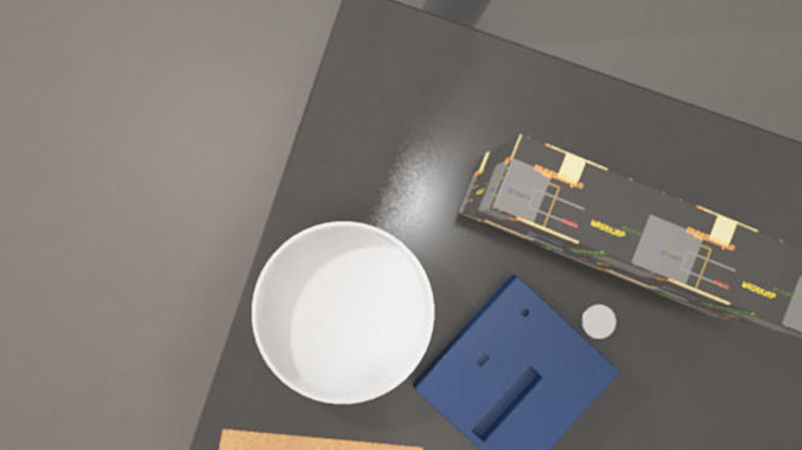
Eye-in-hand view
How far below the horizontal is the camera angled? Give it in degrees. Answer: 86
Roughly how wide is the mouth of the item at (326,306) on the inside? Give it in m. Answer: 0.109
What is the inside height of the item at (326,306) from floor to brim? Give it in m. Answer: 0.018
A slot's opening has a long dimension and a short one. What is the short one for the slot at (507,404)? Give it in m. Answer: 0.011
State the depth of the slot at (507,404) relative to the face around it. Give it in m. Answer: 0.011
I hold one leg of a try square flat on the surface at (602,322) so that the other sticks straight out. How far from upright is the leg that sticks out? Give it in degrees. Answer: 0
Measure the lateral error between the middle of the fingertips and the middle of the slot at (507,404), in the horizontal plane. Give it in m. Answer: 0.132
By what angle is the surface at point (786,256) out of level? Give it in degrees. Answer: 0
